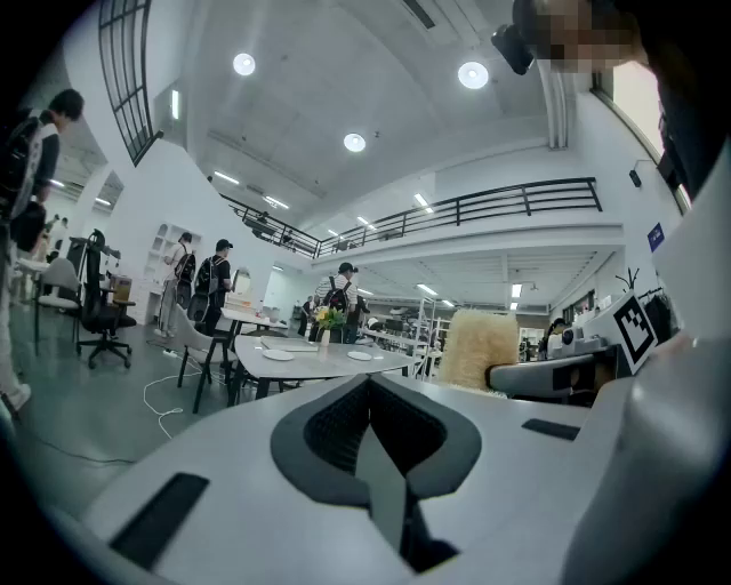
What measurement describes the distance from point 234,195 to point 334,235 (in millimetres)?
3745

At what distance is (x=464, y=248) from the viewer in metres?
2.772

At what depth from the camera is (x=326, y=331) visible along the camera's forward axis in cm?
127.2

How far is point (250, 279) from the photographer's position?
337.4 cm

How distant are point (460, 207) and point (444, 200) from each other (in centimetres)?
45.2

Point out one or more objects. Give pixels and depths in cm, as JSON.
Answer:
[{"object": "scrubber", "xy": [479, 349], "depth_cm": 14.6}, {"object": "table", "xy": [310, 365], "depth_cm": 74.5}]

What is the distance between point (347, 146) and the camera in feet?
11.185

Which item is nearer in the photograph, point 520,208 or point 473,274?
point 520,208

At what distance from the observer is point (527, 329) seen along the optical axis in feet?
14.689

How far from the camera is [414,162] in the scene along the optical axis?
3872 mm

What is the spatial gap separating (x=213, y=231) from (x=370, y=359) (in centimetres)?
379.5

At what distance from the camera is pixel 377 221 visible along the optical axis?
4341 mm

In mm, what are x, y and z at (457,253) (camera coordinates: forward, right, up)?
(2888, 1635, 704)

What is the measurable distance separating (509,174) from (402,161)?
8.701 ft

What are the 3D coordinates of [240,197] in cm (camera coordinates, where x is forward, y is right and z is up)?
(465.1, -429.0, 321.6)

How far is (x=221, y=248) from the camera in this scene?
188.9cm

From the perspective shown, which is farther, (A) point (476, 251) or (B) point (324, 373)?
(A) point (476, 251)

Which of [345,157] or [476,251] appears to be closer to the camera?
[476,251]
